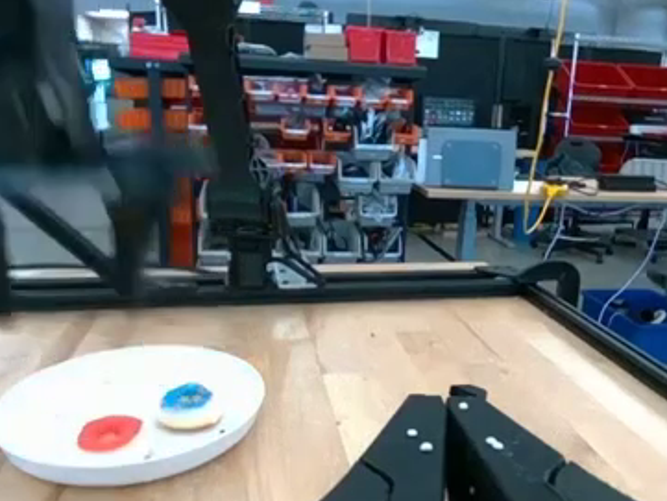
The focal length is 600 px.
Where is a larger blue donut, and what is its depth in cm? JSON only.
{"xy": [189, 396], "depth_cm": 45.7}
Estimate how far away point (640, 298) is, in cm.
265.3
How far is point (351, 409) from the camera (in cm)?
49.2
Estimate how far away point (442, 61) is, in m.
3.140
